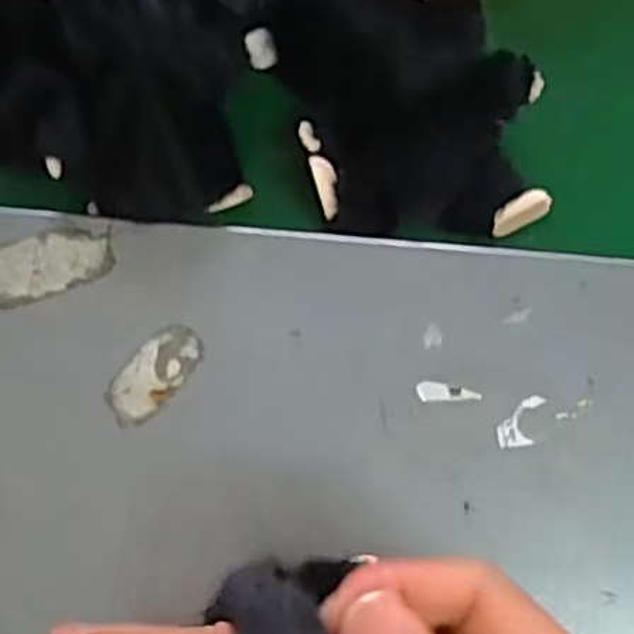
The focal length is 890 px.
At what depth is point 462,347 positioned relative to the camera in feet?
1.11

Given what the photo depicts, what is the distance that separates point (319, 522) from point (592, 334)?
0.13 metres

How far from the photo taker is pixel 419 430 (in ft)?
1.08

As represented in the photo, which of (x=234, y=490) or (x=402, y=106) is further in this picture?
(x=402, y=106)

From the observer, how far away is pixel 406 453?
325 mm

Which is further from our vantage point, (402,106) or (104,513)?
(402,106)

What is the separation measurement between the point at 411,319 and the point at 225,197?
89mm

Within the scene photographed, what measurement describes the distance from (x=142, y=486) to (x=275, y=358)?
6.8 cm

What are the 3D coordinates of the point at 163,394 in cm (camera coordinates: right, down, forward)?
(-5.8, 3.0, 33.0)

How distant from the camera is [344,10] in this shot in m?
0.35

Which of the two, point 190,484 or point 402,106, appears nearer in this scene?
point 190,484

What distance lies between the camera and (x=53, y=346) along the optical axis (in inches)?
13.12

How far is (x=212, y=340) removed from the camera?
1.103 ft

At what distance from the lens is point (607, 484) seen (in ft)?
1.08

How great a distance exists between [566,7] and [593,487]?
216 millimetres

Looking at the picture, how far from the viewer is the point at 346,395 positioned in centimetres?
33.1

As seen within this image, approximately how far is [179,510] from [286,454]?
0.04 metres

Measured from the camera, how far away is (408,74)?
357 mm

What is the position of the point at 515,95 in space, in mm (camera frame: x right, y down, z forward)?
(79, -88, 366)

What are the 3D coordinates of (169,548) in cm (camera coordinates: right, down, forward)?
(-5.4, 8.4, 31.4)

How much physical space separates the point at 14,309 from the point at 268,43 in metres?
0.16
